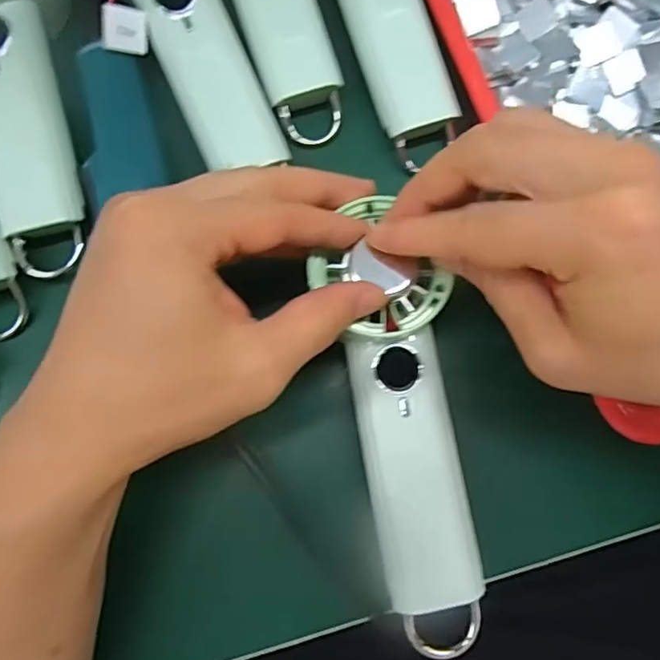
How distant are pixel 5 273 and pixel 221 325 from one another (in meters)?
0.159

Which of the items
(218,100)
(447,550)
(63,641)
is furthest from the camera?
(218,100)

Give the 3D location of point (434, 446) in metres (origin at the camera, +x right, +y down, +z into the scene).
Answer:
(0.046, 0.050, 0.243)

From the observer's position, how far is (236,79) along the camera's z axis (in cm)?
28.4

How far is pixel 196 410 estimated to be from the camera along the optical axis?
7.20 inches

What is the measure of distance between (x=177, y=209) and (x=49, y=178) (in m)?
0.143

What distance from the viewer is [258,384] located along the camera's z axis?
19.1 centimetres

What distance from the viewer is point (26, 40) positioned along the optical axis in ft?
0.921

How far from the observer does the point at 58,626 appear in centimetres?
20.9

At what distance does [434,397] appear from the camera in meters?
0.246

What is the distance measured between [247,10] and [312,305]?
7.19 inches

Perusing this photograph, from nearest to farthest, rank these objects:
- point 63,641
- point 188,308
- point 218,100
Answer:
point 188,308, point 63,641, point 218,100

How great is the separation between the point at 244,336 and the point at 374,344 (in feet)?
0.250

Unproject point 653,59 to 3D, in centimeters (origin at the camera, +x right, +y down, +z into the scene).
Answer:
(18.0, -15.1, 28.9)

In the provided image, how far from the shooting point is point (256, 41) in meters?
0.289

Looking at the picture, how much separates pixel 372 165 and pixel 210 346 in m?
0.174

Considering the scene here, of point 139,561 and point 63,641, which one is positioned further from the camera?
point 139,561

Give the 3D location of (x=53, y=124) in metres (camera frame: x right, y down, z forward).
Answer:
(-0.139, -0.105, 0.284)

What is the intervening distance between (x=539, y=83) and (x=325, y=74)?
0.117 meters

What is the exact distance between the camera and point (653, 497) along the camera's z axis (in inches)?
12.28

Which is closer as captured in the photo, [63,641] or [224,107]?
[63,641]

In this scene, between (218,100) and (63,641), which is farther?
(218,100)

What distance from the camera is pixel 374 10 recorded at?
28.1cm
